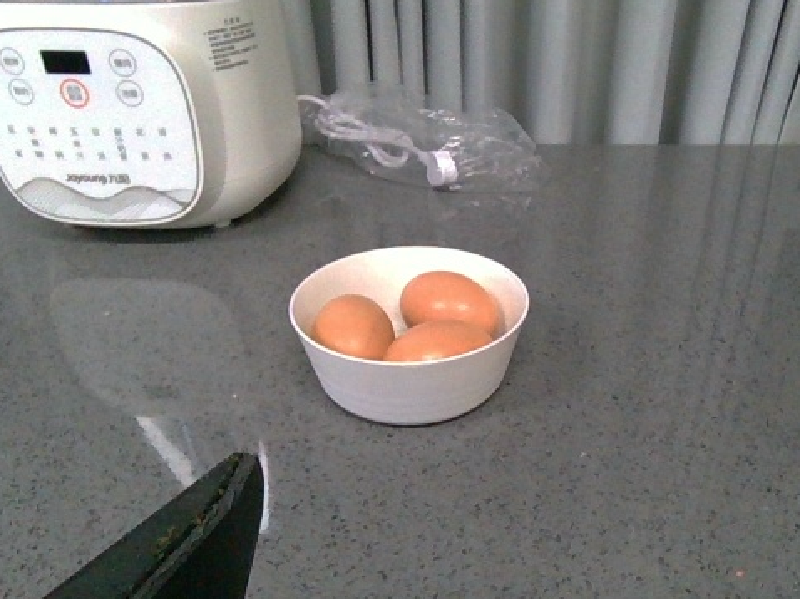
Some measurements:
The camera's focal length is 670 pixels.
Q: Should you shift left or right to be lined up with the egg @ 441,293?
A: Should be left.
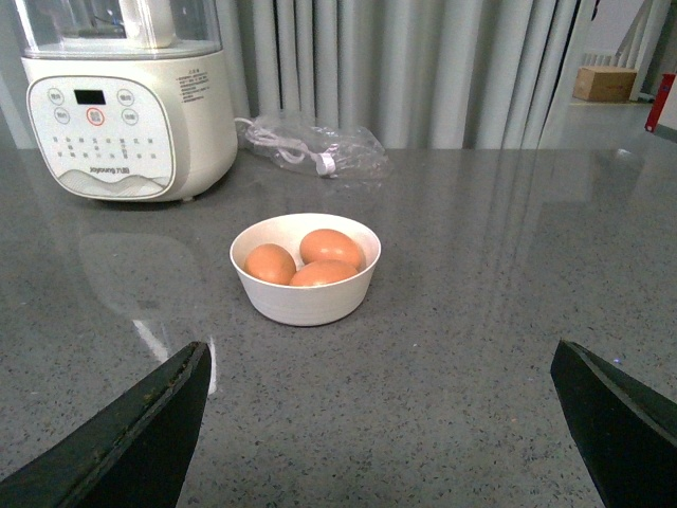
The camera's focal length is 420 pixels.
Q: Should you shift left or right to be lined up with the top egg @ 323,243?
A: Should be left.
